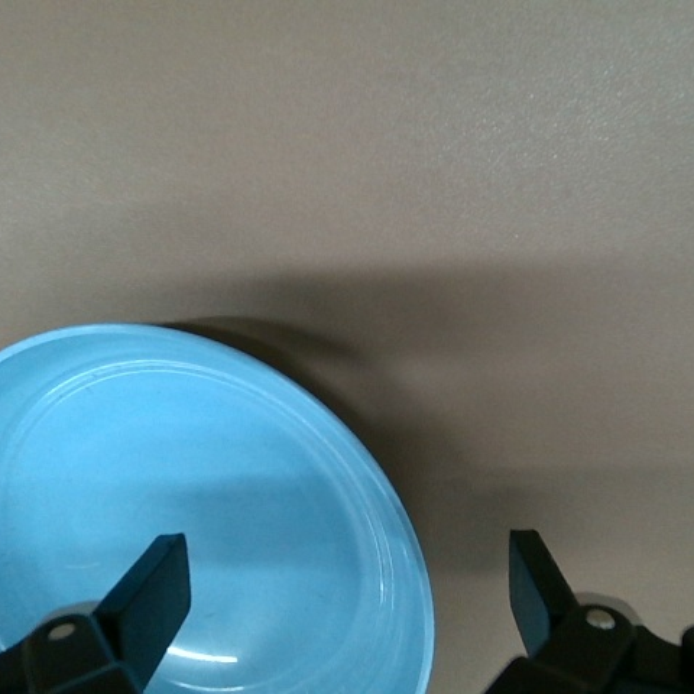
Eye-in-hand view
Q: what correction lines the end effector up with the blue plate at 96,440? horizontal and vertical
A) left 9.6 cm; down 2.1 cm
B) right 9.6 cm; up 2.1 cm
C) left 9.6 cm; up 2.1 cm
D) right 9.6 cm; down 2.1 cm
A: C)
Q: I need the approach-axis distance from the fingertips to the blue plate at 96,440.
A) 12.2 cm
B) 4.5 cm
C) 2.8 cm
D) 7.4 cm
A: B)
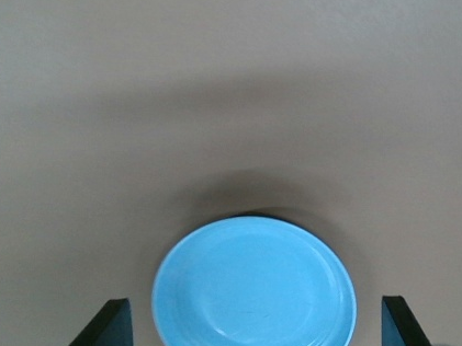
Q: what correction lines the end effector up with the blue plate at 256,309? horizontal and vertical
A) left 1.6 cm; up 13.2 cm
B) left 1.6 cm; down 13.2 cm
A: B)
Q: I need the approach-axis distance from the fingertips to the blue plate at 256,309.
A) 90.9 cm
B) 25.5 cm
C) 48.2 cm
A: B)
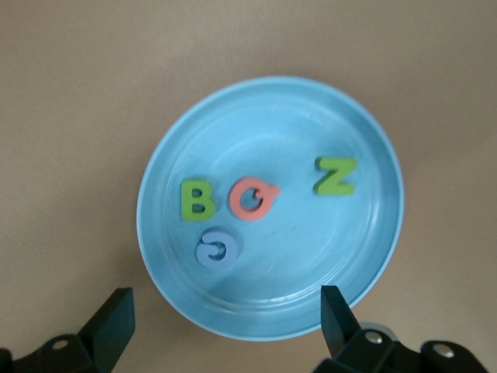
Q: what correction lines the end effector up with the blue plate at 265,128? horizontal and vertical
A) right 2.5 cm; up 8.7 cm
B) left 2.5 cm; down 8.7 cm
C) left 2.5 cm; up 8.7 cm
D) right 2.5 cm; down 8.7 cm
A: A)
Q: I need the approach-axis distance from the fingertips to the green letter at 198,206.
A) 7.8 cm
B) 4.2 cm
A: A)
